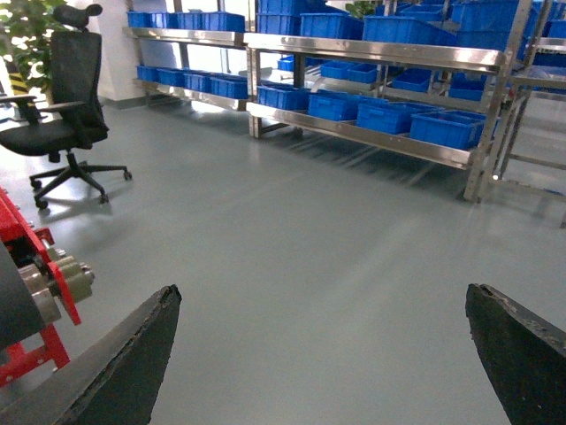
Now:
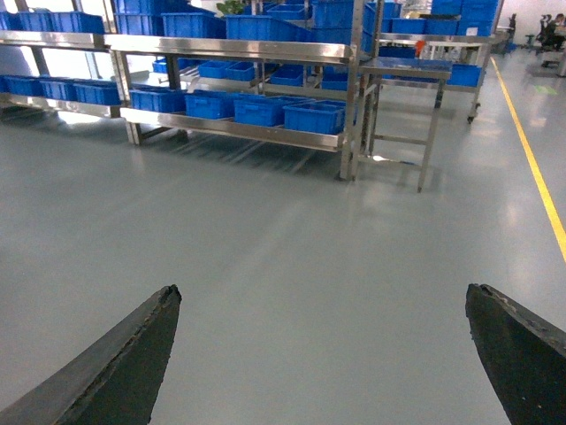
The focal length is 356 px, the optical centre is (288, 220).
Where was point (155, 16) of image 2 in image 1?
[293, 16]
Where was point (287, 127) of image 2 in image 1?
[412, 137]
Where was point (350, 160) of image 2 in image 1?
[479, 180]
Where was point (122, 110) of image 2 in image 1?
[248, 104]
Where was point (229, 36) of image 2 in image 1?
[365, 38]
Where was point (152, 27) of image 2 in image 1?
[289, 26]
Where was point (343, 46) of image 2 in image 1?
[496, 52]
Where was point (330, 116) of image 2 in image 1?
[464, 129]
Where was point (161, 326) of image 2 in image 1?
on the gripper
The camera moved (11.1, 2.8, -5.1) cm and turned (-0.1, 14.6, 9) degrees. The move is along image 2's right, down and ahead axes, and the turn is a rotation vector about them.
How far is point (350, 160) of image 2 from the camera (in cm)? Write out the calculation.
Match in image 1: (479, 180)
Lens distortion: small
With the camera's turn undone = (479, 180) rotated by (0.1, -14.6, -9) degrees = (367, 163)
Disparity in x = 367 - 350 = 17 px
Pixels from centre = 367 - 288 = 79 px
Depth = (focal length * move right - pixels from centre * move ahead) / disparity = (356 * 11.1 - 79 * (-5.1)) / 17 = (3951.6 - (-402.9)) / 17 = 4354.5 / 17 = 256.1 cm
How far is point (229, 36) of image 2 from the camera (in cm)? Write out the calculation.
Match in image 1: (365, 38)
Lens distortion: small
With the camera's turn undone = (365, 38) rotated by (0.1, -14.6, -9) degrees = (245, 37)
Disparity in x = 245 - 229 = 16 px
Pixels from centre = 245 - 288 = -43 px
Depth = (focal length * move right - pixels from centre * move ahead) / disparity = (356 * 11.1 - (-43) * (-5.1)) / 16 = (3951.6 - 219.3) / 16 = 3732.3 / 16 = 233.3 cm
